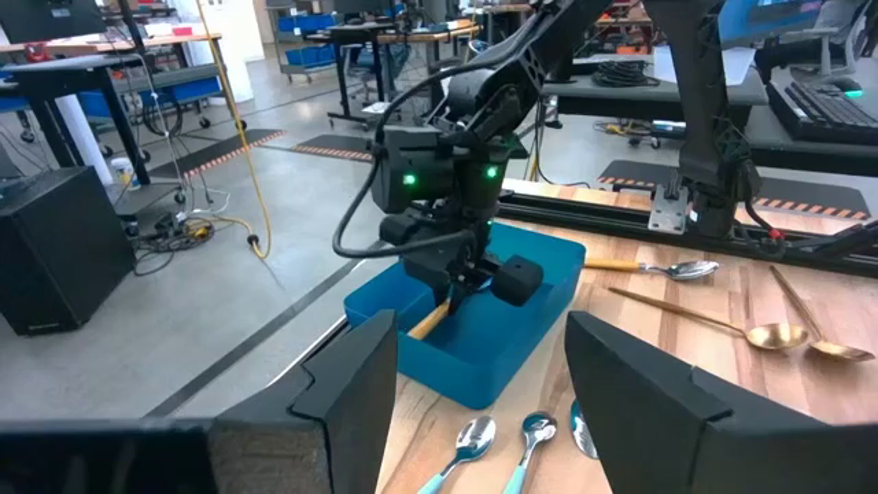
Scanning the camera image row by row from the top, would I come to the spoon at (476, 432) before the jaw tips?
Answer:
no
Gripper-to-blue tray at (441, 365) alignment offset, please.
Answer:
left: 1.3 cm, then down: 18.6 cm
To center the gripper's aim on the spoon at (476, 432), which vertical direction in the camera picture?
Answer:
down
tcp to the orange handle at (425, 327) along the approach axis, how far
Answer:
35.2 cm
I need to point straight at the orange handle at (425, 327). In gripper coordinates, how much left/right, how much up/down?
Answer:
left: 3.1 cm, then down: 20.0 cm
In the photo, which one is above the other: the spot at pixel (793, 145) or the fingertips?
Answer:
the spot at pixel (793, 145)
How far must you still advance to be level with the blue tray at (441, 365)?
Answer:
25.6 cm
